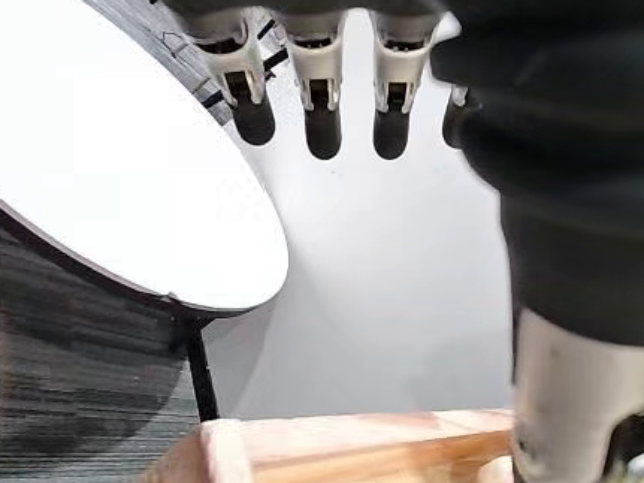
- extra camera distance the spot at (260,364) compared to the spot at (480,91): 906 mm.
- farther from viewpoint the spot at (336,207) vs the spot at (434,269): The spot at (336,207).
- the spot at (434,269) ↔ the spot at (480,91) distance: 728 mm.
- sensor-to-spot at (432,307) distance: 746 mm.
